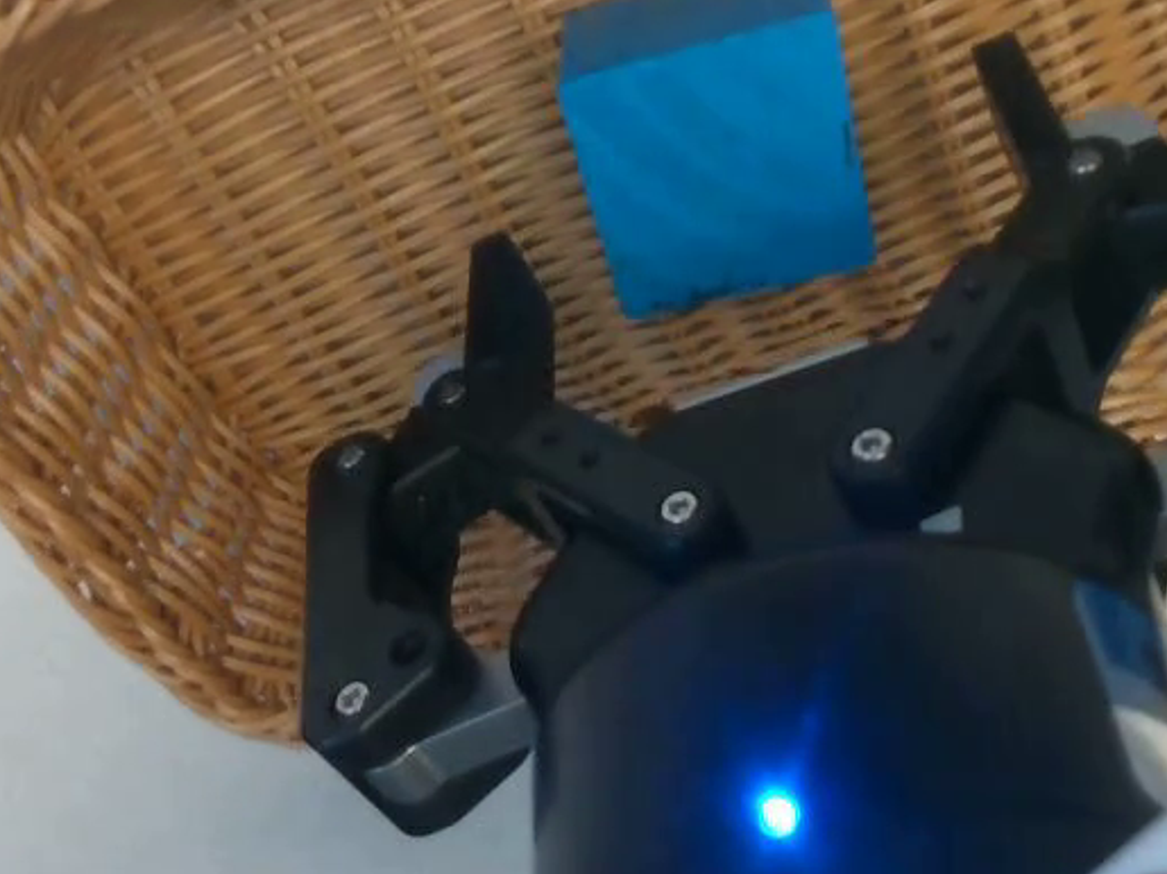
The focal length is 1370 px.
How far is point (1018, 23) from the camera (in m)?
0.29
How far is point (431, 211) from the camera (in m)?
0.31
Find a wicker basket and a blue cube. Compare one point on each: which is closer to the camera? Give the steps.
Wicker basket: at (125, 247), depth: about 32.1 cm
Blue cube: at (719, 127), depth: about 24.8 cm
Comparison: 24.8 < 32.1
Closer to the camera: blue cube
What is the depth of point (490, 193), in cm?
31.1
